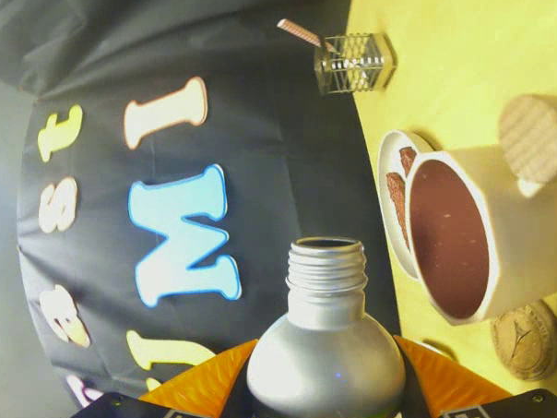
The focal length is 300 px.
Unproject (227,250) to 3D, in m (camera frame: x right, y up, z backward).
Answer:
(-0.117, -0.105, -0.672)

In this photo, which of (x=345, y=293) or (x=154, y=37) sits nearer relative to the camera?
(x=345, y=293)

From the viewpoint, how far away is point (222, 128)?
72.0 centimetres

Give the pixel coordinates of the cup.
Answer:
[512,229]

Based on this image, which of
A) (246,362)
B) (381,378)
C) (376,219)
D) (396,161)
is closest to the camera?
(381,378)

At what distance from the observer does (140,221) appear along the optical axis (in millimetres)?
734

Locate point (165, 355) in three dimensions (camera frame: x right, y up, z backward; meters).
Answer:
(-0.312, -0.424, -0.663)

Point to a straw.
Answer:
(299, 32)

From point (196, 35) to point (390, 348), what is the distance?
899 mm

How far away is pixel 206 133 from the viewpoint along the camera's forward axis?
2.386 feet

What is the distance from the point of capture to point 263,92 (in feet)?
2.333

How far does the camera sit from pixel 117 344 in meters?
0.708

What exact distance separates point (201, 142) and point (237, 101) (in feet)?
0.488

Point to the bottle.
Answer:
(325, 367)

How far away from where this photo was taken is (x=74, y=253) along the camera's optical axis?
78.3 centimetres

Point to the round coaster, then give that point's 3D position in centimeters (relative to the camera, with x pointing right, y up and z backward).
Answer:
[527,340], at (17.4, -10.9, -14.2)

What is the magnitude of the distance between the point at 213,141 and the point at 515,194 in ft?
2.359

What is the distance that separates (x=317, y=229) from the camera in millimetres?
637

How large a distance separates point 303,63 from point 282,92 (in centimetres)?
11.4

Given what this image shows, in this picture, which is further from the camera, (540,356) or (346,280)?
(540,356)

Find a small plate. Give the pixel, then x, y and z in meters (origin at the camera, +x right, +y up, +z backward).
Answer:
(385, 165), at (0.154, 0.074, -0.416)

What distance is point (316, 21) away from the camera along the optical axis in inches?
24.43
